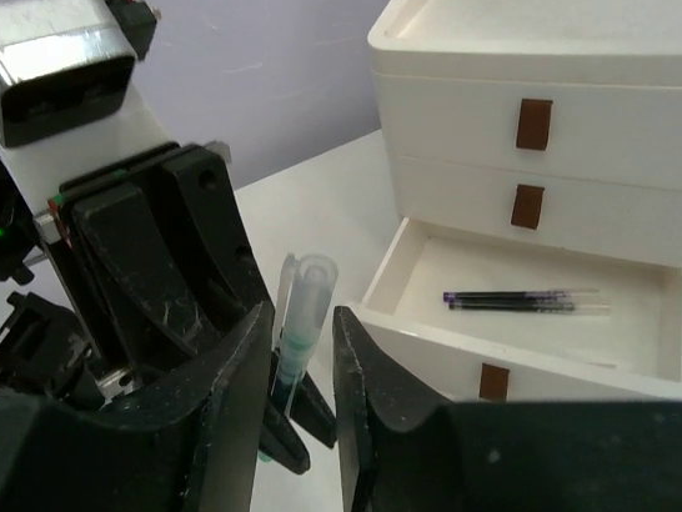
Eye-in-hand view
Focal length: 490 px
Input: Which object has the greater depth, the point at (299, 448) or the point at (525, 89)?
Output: The point at (525, 89).
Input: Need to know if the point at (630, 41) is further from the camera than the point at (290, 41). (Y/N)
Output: N.
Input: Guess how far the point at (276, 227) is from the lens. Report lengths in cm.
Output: 64.2 centimeters.
